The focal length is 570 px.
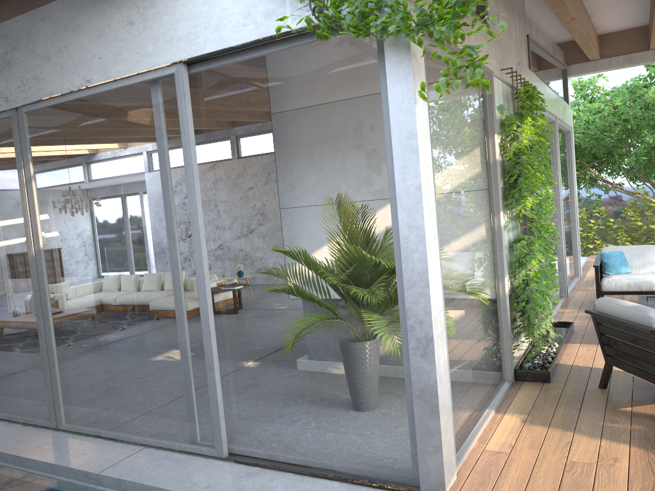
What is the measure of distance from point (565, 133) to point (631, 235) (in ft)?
14.7

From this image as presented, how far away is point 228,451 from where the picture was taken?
4000mm

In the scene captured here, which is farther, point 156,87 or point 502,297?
point 502,297

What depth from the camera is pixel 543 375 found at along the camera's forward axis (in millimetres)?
4830

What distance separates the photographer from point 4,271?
5005 mm

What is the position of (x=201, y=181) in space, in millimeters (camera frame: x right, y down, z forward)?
(-873, -440, 3919)

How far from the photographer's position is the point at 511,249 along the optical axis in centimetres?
517

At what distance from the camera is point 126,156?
4125 mm

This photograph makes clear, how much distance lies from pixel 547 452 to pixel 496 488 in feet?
1.91

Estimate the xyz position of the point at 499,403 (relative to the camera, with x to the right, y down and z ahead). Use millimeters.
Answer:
(1347, 1232, 4432)

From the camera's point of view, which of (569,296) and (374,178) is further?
(569,296)

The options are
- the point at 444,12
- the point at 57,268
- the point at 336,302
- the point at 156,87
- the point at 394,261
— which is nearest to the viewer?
the point at 444,12

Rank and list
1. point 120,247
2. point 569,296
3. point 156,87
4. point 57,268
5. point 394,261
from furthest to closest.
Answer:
1. point 569,296
2. point 57,268
3. point 120,247
4. point 156,87
5. point 394,261

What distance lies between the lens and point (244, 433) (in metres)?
3.97

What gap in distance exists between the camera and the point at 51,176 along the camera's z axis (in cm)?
456

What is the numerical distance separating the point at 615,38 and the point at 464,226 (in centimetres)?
750

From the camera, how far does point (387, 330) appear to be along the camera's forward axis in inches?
132

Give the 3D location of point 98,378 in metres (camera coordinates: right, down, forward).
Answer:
(-1.83, 1.06, 4.53)

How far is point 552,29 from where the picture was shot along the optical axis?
27.8 feet

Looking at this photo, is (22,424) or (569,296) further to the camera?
(569,296)

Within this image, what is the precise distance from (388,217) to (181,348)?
6.01ft

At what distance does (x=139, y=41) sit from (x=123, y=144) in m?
0.73

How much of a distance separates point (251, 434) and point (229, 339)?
2.22ft
